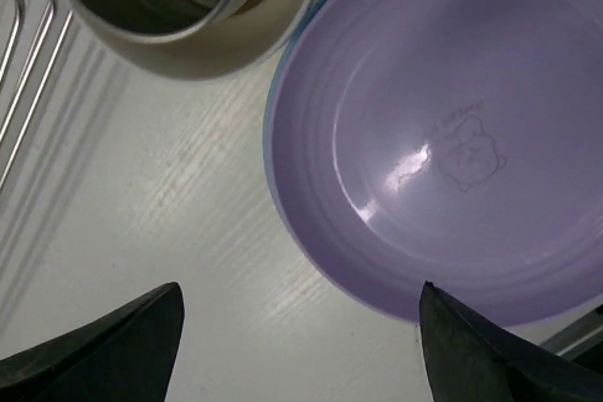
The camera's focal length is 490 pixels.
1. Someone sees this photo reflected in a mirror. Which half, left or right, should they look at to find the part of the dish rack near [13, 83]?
right
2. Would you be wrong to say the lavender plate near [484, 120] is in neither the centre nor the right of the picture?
yes
